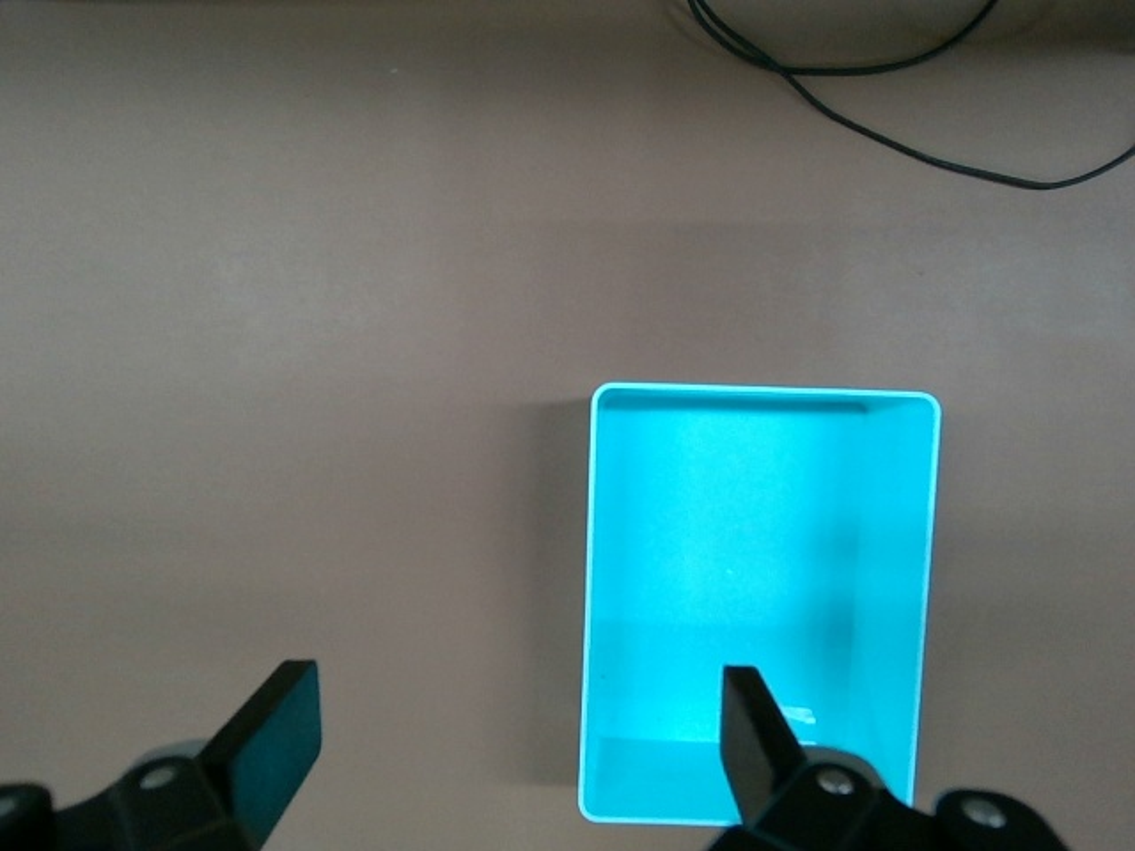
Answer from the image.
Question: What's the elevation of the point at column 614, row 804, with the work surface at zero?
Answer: 10.0 cm

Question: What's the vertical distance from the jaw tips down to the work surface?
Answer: 41.8 cm

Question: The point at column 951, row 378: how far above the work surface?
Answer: 0.0 cm

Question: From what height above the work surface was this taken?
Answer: 57.8 cm

